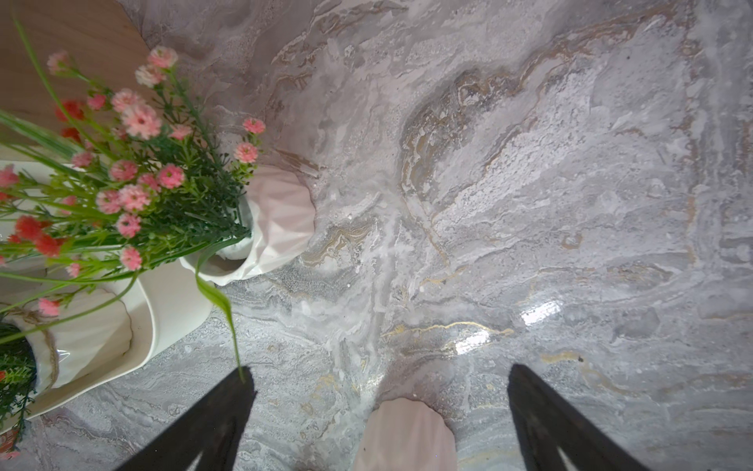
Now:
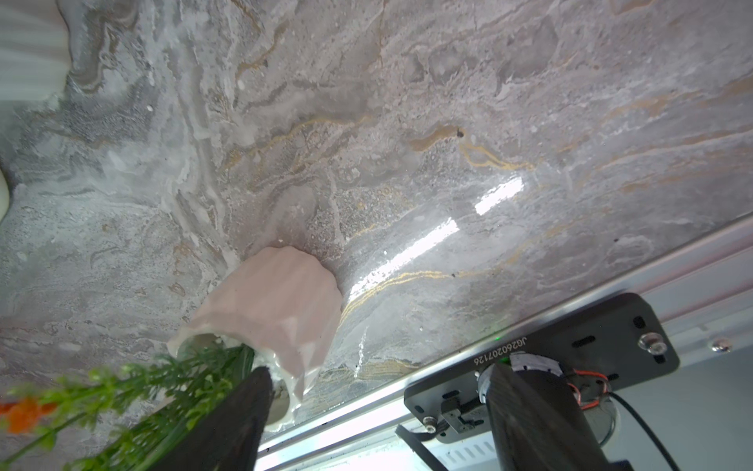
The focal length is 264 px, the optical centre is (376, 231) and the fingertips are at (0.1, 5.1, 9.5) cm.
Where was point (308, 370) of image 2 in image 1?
out of view
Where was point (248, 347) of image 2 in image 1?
out of view
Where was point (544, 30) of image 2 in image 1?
[650, 314]
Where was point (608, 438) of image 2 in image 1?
out of view
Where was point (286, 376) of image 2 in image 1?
out of view
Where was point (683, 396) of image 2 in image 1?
out of view
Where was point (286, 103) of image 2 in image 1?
[451, 307]
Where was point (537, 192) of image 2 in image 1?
[640, 415]
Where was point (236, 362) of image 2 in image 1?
out of view
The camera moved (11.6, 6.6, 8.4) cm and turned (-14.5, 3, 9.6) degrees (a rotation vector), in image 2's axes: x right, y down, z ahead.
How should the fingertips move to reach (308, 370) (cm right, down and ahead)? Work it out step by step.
In image 1: out of view, so can't triangulate
Estimated depth: about 15.9 cm
Right of the camera: about -4.1 cm
Down from the camera: about 7.8 cm
From the fingertips = (right, down, depth) - fingertips = (-4.1, 7.8, 15.9) - (0.1, 5.1, 9.5) = (-4.2, 2.7, 6.4) cm
Between the fingers? no
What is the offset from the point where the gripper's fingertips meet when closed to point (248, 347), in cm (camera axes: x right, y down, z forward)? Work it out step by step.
In image 1: out of view, so can't triangulate
Estimated depth: about 15.2 cm
Right of the camera: about -7.4 cm
Down from the camera: about 6.3 cm
From the fingertips = (right, down, depth) - fingertips = (-7.4, 6.3, 15.2) - (0.1, 5.1, 9.5) = (-7.5, 1.2, 5.7) cm
Between the fingers? no
